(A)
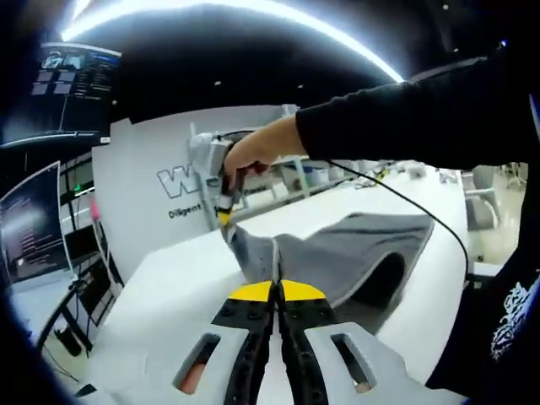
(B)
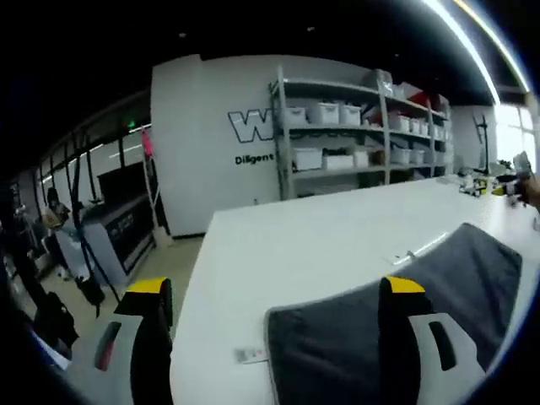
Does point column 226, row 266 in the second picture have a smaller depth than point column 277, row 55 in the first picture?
yes
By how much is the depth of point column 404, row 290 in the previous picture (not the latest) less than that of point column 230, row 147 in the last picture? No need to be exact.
216 centimeters
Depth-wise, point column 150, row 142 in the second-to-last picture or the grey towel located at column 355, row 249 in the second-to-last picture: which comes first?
the grey towel located at column 355, row 249 in the second-to-last picture
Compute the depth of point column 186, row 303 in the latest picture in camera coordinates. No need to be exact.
28 centimeters
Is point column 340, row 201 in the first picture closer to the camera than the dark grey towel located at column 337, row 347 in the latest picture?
no
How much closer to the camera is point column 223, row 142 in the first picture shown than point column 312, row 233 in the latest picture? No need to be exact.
20 centimeters
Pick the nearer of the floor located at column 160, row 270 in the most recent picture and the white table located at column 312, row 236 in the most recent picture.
the white table
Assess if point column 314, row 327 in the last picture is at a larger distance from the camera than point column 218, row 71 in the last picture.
no
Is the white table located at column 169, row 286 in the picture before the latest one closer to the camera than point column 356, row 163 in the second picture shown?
yes
